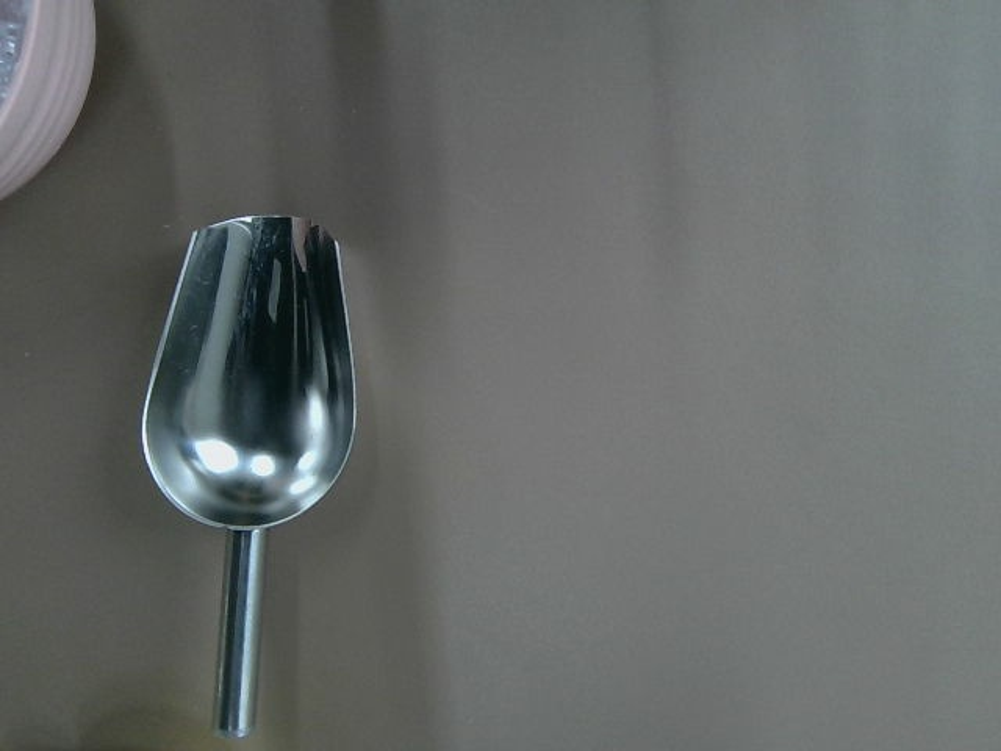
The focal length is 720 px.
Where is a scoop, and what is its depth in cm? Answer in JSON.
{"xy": [251, 391], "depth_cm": 33.8}
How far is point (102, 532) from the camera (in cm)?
38.0
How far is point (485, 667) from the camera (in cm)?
38.1
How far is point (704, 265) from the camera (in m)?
0.36
